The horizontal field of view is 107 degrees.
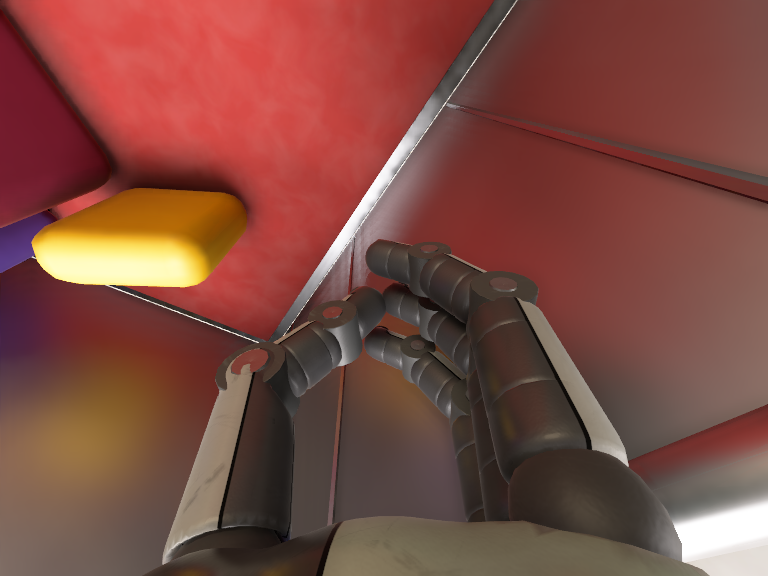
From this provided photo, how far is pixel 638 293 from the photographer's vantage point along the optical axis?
8.7 cm

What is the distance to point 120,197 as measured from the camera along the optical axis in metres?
0.36

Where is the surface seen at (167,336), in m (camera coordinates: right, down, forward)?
(-0.393, 0.088, 0.513)

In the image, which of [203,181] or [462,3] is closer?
[462,3]

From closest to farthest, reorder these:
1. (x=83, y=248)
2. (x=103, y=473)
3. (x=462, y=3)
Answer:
1. (x=83, y=248)
2. (x=462, y=3)
3. (x=103, y=473)

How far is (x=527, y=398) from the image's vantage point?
4.7cm

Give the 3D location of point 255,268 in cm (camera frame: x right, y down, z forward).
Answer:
(-22.7, -3.4, 49.8)

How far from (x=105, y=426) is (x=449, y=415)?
50.9 centimetres

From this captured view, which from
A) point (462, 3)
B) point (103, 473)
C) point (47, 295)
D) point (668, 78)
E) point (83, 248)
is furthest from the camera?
point (47, 295)

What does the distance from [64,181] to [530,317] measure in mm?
486

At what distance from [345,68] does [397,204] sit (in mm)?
175

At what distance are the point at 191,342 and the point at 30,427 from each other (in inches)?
8.28

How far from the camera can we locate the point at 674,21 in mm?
123

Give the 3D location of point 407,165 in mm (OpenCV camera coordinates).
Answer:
(33, -170, 390)

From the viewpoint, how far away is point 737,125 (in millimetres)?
85

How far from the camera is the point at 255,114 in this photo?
1.192 ft

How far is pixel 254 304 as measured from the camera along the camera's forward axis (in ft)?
1.79

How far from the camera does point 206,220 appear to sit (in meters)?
0.34

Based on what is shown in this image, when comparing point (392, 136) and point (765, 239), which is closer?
point (765, 239)

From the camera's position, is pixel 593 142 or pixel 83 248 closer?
pixel 593 142

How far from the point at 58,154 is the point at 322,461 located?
43.5 cm

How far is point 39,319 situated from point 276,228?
1.216 ft

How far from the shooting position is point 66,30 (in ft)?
1.01
